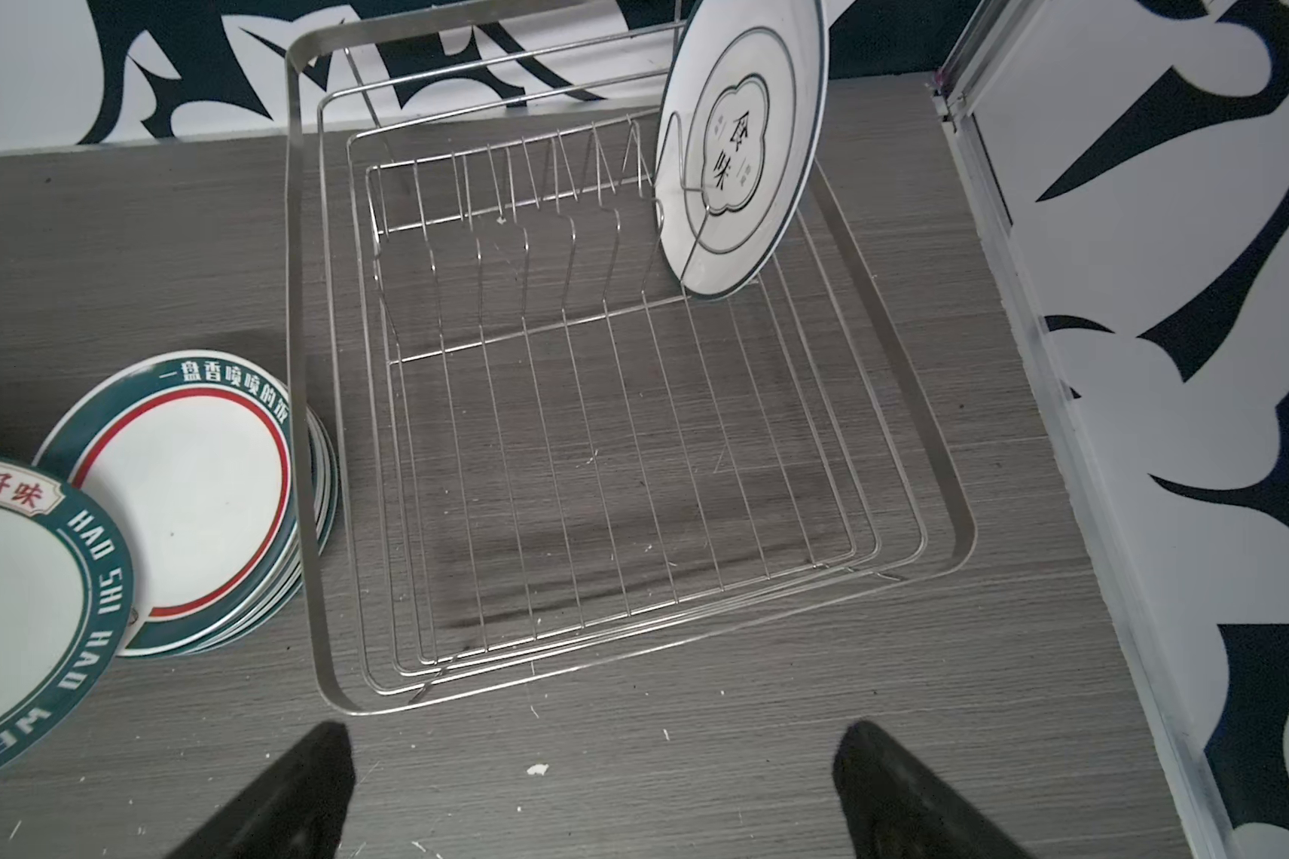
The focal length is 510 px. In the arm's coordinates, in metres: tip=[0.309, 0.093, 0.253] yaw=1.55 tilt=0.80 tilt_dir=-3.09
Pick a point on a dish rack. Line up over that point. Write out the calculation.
Dish rack: at (638, 469)
Spot straight below the gripper: (622, 673)
Offset right in the picture ≈ 0.014 m
Offset up in the picture ≈ 0.127 m
Picture right, in the arm's axes = (cos(yaw), sin(yaw)) = (cos(1.55), sin(1.55)) = (0.021, 1.000)
Picture up, in the arm's axes = (-sin(yaw), cos(yaw)) = (-1.000, 0.021)
Move = offset right × picture right + offset up × picture up = 0.014 × (0.021, 1.000) + 0.127 × (-1.000, 0.021) = (-0.127, 0.017) m
Goal = tip + move = (0.309, 0.093) + (-0.127, 0.017) = (0.182, 0.110) m
Length of the move = √((-0.127)² + 0.017²) = 0.128 m
Lined up already (within 0.02 m)? 0.128 ≥ 0.02, so no
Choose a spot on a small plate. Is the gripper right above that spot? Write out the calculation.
Small plate: at (171, 444)
Spot straight below the gripper: (622, 673)
Offset right in the picture ≈ -0.299 m
Offset up in the picture ≈ 0.138 m
Picture right, in the arm's axes = (cos(yaw), sin(yaw)) = (cos(1.55), sin(1.55)) = (0.021, 1.000)
Picture up, in the arm's axes = (-sin(yaw), cos(yaw)) = (-1.000, 0.021)
Move = offset right × picture right + offset up × picture up = -0.299 × (0.021, 1.000) + 0.138 × (-1.000, 0.021) = (-0.144, -0.296) m
Goal = tip + move = (0.309, 0.093) + (-0.144, -0.296) = (0.165, -0.203) m
Length of the move = √((-0.144)² + (-0.296)²) = 0.329 m
Lined up (within 0.02 m)? 0.329 ≥ 0.02, so no
